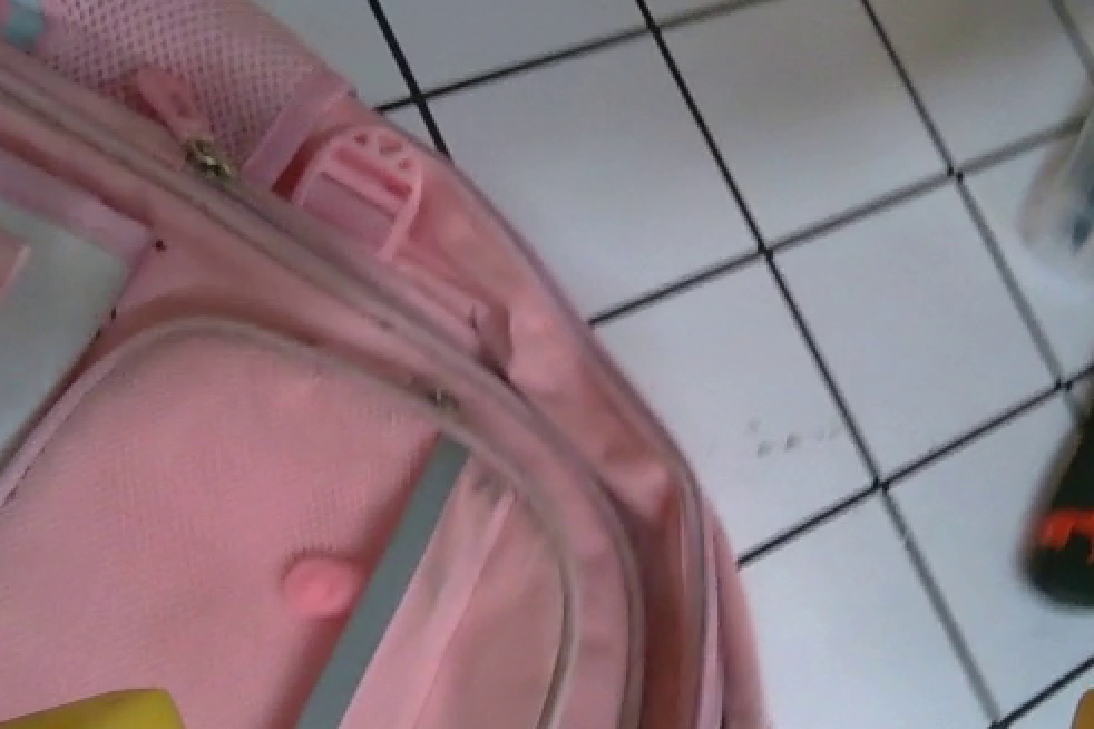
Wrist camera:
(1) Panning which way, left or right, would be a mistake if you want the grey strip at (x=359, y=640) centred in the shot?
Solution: Right.
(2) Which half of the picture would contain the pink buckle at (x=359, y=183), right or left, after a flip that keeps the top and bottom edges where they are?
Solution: Right.
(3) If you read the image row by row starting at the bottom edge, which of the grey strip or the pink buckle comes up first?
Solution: The grey strip.
